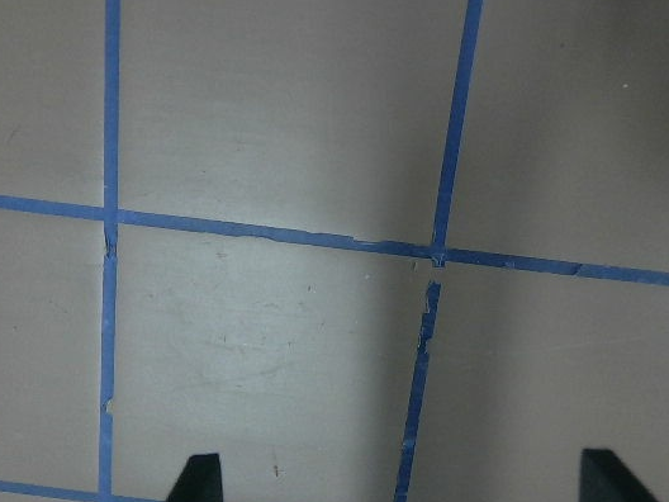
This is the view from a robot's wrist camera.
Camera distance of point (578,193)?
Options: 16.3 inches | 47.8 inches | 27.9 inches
16.3 inches
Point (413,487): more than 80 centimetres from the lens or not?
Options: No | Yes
No
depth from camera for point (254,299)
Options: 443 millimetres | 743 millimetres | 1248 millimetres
443 millimetres
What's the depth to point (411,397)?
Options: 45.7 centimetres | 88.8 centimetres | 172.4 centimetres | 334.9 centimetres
45.7 centimetres
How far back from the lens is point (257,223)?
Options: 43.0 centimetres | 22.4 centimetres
43.0 centimetres
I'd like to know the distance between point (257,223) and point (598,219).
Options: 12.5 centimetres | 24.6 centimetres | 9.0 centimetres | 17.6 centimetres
24.6 centimetres
